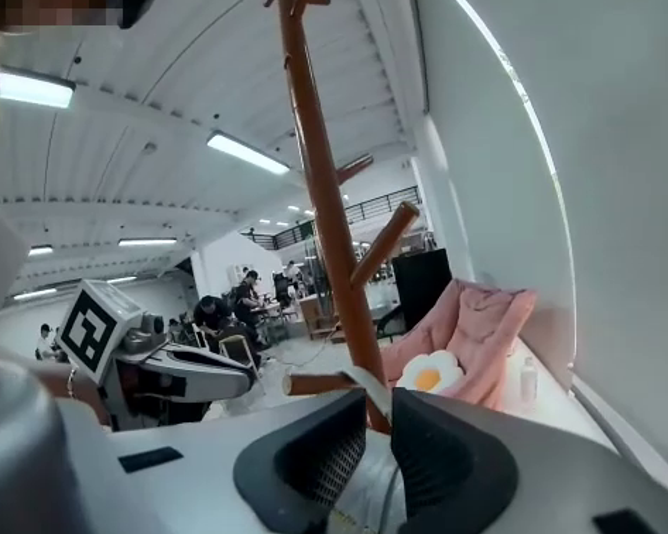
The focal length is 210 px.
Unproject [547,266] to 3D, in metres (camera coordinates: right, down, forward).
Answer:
(0.681, -0.015, 0.481)

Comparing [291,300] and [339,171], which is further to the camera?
[291,300]

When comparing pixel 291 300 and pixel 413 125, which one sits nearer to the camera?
pixel 413 125

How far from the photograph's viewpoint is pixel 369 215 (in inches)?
191.81

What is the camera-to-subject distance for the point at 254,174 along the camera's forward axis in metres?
3.27

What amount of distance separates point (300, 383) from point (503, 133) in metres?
0.97

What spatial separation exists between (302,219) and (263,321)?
89.66 inches

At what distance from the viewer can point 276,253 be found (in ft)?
16.02

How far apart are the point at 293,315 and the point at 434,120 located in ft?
13.81

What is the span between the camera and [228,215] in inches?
173.25

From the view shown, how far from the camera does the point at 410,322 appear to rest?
1451 millimetres

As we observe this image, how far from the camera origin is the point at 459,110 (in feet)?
3.19

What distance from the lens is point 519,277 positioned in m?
0.73

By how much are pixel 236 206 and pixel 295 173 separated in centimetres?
157.2

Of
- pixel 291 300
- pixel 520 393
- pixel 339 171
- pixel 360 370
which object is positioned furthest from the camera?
pixel 291 300

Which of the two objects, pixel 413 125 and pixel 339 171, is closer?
pixel 339 171

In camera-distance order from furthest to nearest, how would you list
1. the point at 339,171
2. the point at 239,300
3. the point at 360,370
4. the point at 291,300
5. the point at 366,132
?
the point at 291,300
the point at 239,300
the point at 366,132
the point at 339,171
the point at 360,370

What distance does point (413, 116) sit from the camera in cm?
209.8

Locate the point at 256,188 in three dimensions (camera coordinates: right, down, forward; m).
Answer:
(-1.399, -1.382, 3.724)

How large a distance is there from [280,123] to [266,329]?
3.59 meters

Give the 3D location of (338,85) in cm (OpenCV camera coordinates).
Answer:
(-3.7, -184.5, 185.2)

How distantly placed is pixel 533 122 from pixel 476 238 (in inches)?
48.12

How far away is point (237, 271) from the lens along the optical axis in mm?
4803
